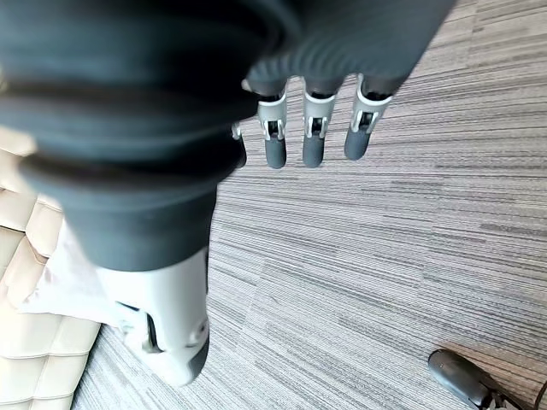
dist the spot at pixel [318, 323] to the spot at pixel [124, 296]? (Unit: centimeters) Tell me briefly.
About 68.2 centimeters, straight-line.
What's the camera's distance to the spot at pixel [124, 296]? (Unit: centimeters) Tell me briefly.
The spot at pixel [124, 296] sits about 7.7 centimeters away.
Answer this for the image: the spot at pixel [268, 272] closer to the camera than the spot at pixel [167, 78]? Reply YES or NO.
NO
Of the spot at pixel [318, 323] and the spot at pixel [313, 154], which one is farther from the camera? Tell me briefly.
It would be the spot at pixel [318, 323].
